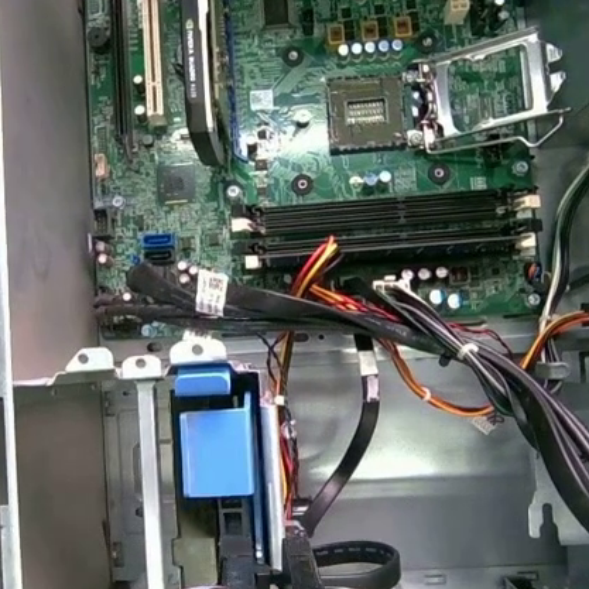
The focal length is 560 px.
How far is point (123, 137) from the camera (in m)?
0.312
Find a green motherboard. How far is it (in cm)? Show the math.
Location: (317, 95)
Edge pixels: (92, 157), (528, 157)
Apparent size = 528 - 92 = 436 px
True size: about 24.1 cm
Depth = focal length * true size / apparent size = 560 * 24.1 / 436 = 31.0 cm
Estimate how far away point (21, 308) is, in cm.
22.8
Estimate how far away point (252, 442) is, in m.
0.172
